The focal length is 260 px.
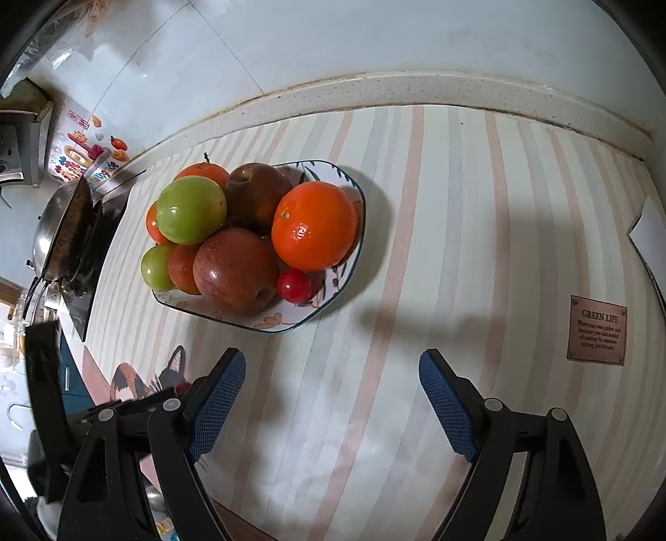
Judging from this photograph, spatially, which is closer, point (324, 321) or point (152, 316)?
point (324, 321)

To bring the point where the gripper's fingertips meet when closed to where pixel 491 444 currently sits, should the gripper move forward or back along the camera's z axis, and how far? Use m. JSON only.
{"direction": "back", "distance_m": 0.077}

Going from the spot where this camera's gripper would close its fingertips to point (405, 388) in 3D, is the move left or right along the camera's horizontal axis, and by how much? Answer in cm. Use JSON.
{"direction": "right", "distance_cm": 5.1}

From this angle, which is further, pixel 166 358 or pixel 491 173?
pixel 166 358

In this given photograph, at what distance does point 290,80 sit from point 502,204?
11.30 inches

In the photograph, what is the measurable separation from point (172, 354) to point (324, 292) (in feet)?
0.681

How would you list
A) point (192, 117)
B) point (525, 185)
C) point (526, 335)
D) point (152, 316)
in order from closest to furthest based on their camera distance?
point (526, 335) → point (525, 185) → point (152, 316) → point (192, 117)

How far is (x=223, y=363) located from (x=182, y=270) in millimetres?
143

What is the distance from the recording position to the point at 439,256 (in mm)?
182

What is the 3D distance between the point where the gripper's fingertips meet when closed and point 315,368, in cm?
6.9

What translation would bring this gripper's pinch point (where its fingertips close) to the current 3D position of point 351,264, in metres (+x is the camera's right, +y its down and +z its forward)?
(0.013, -0.049, 0.045)

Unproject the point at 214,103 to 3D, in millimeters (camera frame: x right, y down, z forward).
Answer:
(-181, -280, 302)

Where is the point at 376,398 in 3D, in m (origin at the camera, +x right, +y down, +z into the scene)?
(0.032, 0.082, 0.168)

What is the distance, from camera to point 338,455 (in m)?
0.162

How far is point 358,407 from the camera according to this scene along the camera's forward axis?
17.0 cm

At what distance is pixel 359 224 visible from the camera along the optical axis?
17.8cm

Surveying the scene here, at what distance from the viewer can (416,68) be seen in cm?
19.8

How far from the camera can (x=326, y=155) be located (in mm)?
255

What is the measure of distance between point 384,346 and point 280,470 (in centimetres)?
13.8

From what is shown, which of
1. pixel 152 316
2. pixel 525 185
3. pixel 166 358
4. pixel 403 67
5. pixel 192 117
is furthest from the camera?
pixel 192 117

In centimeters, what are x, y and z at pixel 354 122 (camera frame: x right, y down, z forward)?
(2.8, -18.6, 25.8)

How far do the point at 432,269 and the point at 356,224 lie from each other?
0.066 meters

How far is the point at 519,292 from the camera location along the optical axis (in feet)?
0.497

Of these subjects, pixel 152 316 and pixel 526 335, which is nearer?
pixel 526 335

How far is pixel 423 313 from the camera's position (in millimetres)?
175

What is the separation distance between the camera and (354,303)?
19.6cm

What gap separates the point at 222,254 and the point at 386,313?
0.412ft
